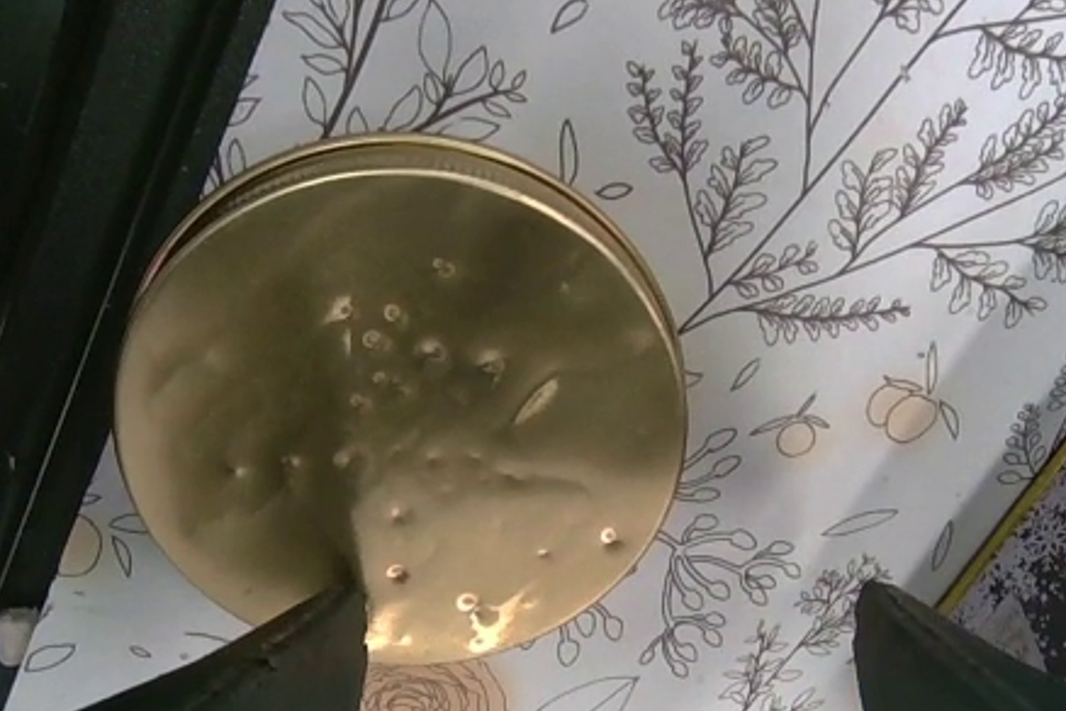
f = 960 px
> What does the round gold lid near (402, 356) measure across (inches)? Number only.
3.1
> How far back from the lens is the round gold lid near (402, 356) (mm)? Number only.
133
